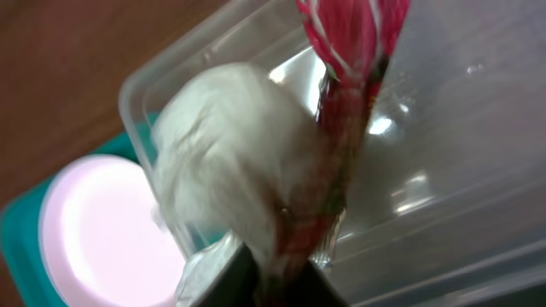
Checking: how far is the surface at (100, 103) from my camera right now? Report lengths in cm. 30.6 cm.
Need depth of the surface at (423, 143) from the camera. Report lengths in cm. 22.3 cm.
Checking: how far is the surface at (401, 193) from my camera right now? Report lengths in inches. 9.1 in.
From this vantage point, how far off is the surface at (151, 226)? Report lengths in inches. 11.4 in.
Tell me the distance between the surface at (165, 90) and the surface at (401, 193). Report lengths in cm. 20.1 cm.
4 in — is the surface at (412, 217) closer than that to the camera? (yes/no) No.
